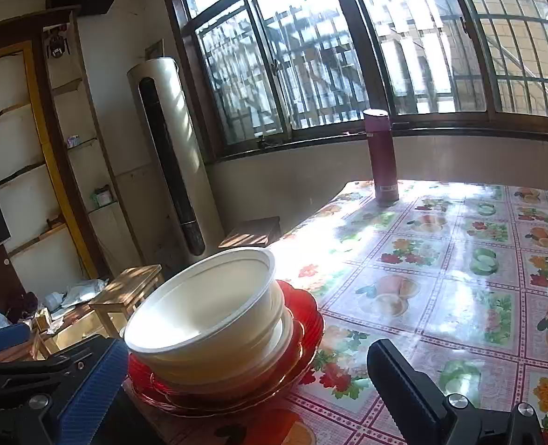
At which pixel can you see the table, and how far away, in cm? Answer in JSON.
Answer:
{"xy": [472, 290], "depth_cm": 29.5}

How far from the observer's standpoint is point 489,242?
15.20 inches

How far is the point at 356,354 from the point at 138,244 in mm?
2041

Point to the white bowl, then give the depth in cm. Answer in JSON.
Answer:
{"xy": [211, 304], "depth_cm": 29.5}

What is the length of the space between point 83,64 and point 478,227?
91.72 inches

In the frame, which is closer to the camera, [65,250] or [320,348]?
[320,348]

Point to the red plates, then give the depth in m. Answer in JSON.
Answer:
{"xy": [304, 323], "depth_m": 0.278}

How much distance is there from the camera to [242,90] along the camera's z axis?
1.96 metres

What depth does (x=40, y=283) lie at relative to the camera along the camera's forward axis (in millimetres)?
1474

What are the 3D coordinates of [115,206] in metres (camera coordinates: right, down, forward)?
(-1.118, -0.139, 1.819)

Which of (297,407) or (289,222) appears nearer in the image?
(297,407)

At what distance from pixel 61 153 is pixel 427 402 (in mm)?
2170

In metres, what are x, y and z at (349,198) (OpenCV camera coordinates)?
(0.196, -0.064, 0.729)

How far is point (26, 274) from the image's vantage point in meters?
1.39

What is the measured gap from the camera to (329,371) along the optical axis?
0.24 m

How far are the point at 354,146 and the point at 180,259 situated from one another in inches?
64.13

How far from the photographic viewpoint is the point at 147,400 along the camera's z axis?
0.19m

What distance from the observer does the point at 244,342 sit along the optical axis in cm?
18.6

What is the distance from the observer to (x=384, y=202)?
2.226ft

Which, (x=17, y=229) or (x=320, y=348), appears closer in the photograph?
(x=320, y=348)
